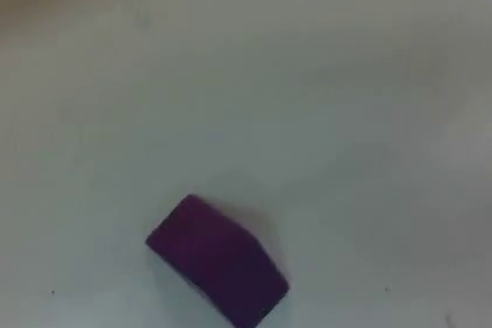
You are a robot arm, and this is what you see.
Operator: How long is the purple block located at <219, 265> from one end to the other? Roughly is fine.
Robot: 6 centimetres
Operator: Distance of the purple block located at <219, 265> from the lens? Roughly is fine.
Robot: 29 centimetres
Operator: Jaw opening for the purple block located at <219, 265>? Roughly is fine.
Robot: 3 centimetres
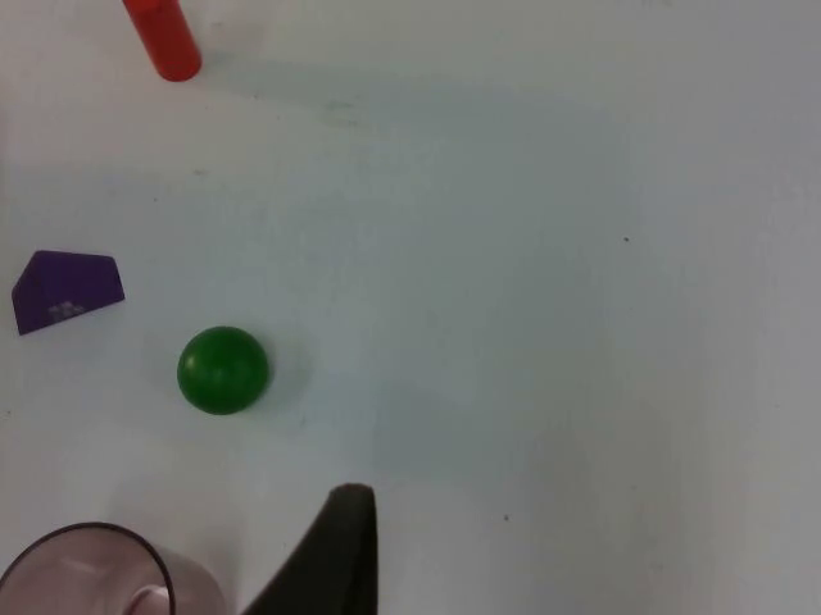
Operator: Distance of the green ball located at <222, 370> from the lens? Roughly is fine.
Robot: 38 centimetres
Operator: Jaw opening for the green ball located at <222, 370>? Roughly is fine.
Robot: 4 centimetres
